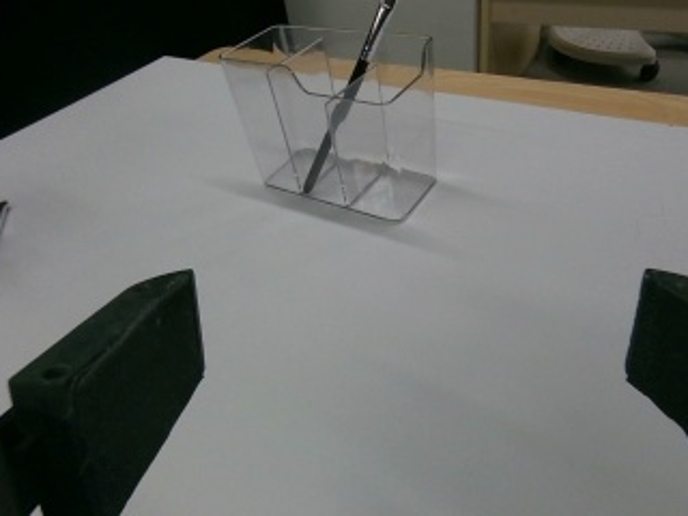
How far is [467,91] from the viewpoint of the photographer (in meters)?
0.470

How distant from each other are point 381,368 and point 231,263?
0.131 m

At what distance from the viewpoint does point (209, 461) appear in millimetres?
213

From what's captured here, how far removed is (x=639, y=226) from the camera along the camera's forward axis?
271 mm

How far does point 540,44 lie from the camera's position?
1.866 metres

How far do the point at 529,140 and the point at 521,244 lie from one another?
0.395 ft

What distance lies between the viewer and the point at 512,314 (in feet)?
0.794

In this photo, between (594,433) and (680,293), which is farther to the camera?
(594,433)

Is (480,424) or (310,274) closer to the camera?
(480,424)

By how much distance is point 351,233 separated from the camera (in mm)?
312

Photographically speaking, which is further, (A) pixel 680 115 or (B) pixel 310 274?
(A) pixel 680 115

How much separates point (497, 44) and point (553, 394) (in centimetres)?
152.1

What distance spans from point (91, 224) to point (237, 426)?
23.3 centimetres

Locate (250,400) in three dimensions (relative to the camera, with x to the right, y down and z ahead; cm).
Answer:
(-4.6, 7.0, 23.2)

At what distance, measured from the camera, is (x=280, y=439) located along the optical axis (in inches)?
8.43

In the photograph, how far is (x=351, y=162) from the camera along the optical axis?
11.53 inches

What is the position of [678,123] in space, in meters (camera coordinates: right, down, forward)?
(0.277, -0.111, 0.369)
